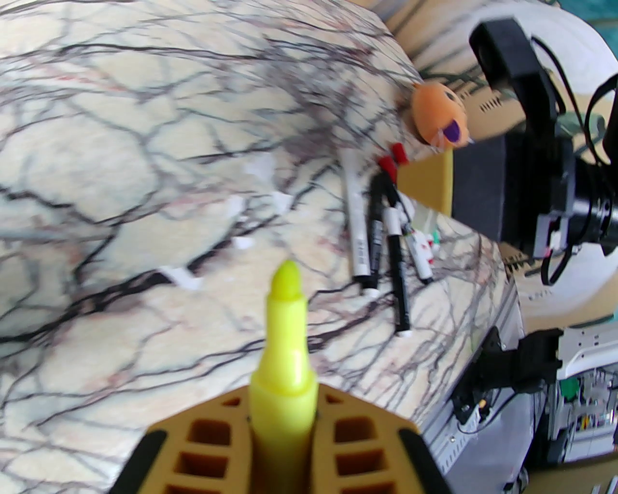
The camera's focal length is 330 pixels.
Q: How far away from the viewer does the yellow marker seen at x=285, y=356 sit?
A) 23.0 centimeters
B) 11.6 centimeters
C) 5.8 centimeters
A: C
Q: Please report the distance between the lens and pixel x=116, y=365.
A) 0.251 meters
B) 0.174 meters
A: B
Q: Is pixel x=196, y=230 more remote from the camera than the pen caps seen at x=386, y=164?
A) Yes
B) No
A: B
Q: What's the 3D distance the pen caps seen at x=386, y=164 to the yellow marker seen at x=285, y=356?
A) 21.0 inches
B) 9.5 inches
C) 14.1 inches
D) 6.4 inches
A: C
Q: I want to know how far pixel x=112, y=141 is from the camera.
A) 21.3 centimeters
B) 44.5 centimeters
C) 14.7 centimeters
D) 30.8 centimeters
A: A
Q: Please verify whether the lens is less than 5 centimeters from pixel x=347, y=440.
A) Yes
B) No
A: B
